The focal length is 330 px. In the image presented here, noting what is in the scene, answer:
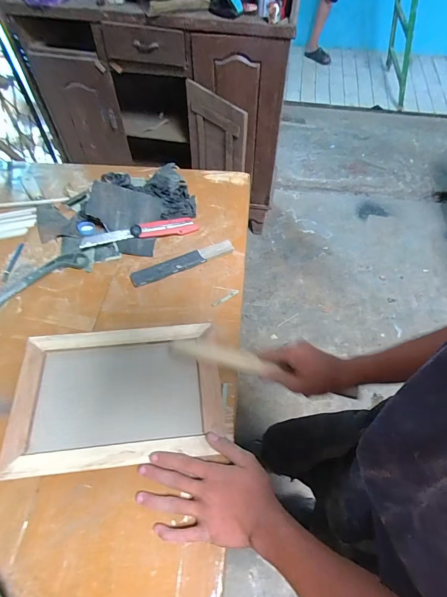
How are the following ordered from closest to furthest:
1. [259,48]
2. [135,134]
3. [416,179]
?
1. [259,48]
2. [135,134]
3. [416,179]

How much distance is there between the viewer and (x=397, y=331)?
147.0cm

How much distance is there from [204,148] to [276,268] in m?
0.654

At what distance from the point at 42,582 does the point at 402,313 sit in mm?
1588

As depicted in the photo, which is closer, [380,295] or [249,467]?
[249,467]

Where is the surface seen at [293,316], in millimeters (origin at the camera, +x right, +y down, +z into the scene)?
(323, 84, 1526)

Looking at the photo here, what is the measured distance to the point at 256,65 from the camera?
1180 millimetres

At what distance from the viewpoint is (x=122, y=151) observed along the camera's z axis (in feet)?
5.269

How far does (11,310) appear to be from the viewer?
58.4cm

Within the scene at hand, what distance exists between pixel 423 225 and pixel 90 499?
80.32 inches

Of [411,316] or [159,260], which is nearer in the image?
[159,260]

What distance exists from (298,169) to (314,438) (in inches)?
74.27

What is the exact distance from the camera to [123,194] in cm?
67.9

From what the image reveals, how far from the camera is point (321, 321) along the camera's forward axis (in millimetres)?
1508

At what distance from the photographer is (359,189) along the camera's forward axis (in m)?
2.053

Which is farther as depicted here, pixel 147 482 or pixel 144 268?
pixel 144 268

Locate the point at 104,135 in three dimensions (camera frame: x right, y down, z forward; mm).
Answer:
(-506, -691, 1468)

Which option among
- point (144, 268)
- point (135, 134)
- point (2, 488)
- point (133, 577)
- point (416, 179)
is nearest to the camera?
point (133, 577)

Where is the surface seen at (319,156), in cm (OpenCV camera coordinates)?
(62.8, -91.8, 219.5)

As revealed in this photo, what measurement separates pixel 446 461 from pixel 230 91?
1358 millimetres

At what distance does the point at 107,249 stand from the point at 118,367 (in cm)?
25.5

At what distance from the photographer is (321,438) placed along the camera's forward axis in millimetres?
583

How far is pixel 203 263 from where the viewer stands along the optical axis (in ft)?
2.123
